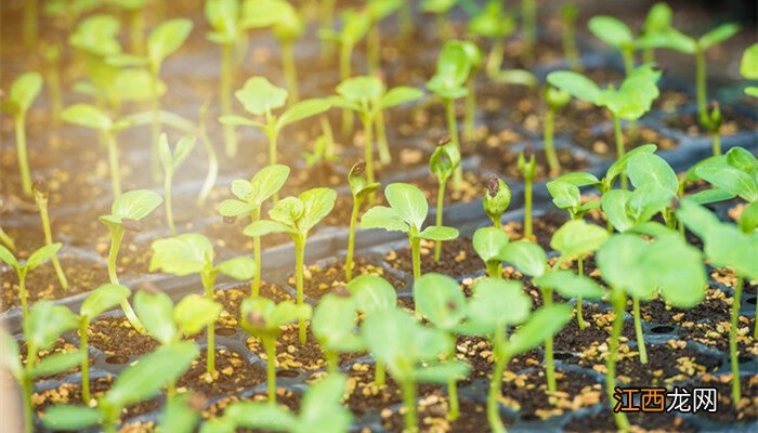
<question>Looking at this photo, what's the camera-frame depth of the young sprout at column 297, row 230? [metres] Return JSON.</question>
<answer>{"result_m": 0.624}</answer>
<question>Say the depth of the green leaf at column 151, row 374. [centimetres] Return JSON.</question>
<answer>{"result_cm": 51.3}</answer>
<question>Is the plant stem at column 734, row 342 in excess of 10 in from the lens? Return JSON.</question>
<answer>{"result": true}</answer>
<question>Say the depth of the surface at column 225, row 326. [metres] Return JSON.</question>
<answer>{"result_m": 0.657}</answer>
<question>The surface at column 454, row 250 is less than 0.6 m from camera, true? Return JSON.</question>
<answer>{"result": false}</answer>
